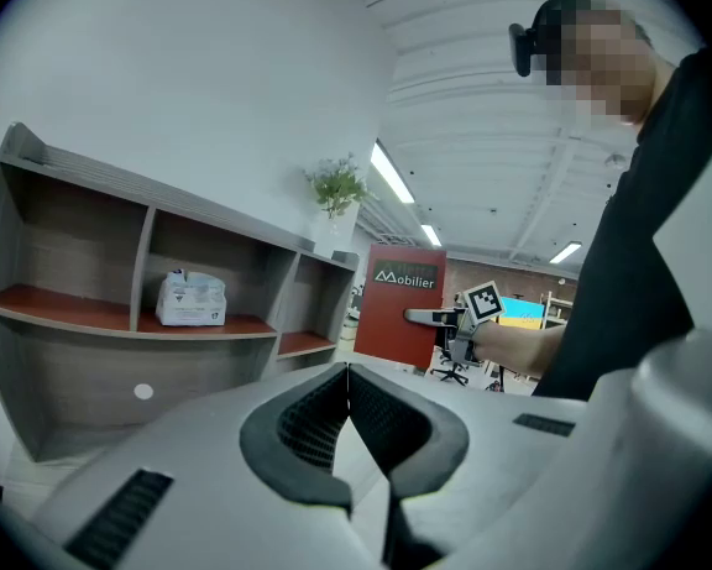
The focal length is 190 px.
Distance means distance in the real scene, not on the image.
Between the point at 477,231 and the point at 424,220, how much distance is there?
1.184m

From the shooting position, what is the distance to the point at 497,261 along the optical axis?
3901mm

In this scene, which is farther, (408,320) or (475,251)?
(475,251)

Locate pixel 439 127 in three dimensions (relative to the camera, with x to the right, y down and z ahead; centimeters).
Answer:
(85.0, -154.7, 142.1)

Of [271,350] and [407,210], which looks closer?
[271,350]

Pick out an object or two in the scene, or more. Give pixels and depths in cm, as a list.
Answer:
- potted plant (338, 188): 52.3 cm

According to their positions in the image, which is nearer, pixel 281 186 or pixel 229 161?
pixel 229 161

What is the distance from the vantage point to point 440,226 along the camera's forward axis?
3859mm

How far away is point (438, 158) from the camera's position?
1885 millimetres

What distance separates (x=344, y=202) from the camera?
0.573 metres

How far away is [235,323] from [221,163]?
38.0cm

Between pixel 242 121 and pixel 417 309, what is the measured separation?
61.0 centimetres

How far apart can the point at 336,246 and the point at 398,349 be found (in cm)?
47.8

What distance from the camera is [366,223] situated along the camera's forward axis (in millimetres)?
4200

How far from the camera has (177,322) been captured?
10.11 inches

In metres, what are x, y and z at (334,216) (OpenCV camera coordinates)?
(-0.069, -0.218, 0.572)

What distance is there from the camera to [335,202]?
21.86 inches

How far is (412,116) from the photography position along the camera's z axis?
1.376 meters
